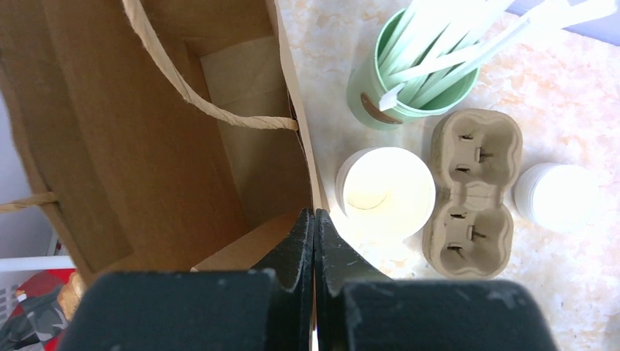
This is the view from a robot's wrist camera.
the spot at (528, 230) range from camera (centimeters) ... 47
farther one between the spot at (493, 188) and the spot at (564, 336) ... spot at (564, 336)
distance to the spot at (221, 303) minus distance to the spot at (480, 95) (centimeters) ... -43
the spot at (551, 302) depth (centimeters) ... 48
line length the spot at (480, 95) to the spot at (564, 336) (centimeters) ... 39
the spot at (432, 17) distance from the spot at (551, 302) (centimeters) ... 47
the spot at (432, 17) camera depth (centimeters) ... 29
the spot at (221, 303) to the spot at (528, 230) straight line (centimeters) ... 56
